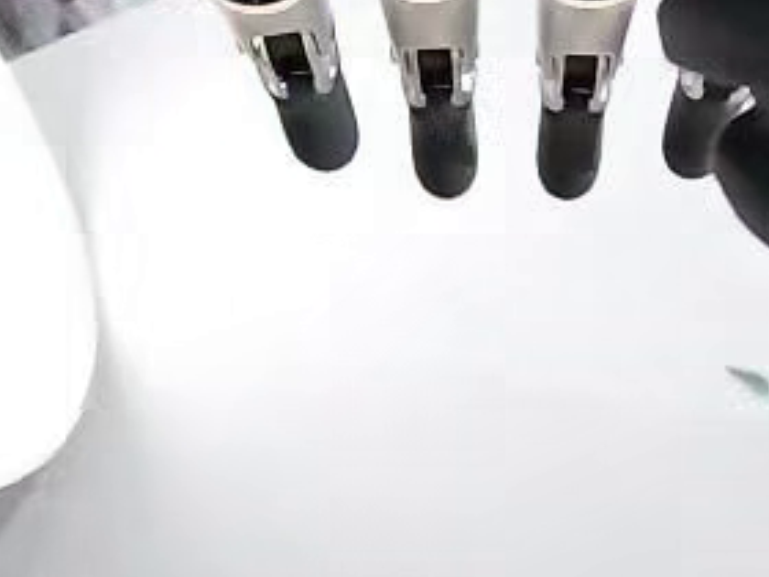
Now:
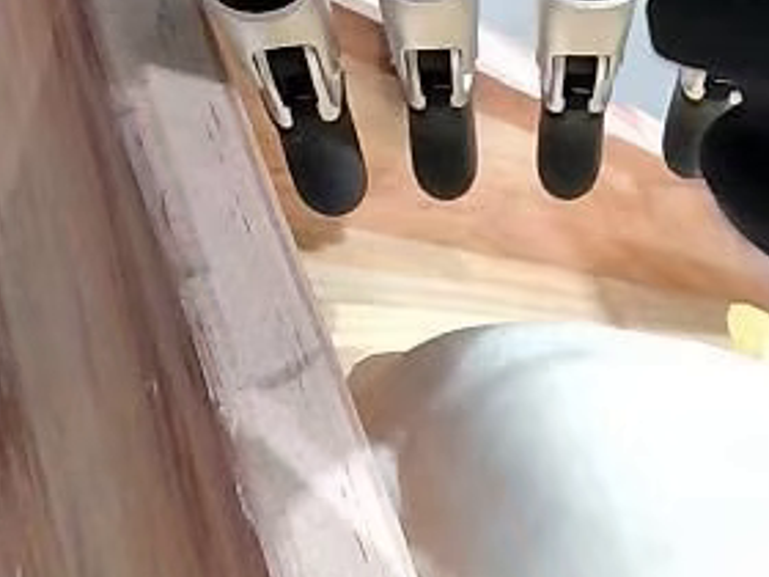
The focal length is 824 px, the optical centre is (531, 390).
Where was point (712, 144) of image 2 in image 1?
on the gripper
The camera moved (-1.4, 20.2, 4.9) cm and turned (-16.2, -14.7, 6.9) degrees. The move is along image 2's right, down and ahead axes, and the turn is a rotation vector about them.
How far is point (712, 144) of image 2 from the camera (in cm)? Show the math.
In image 1: it moves with the camera, so can't triangulate
Depth by eye ≈ 6.5 cm
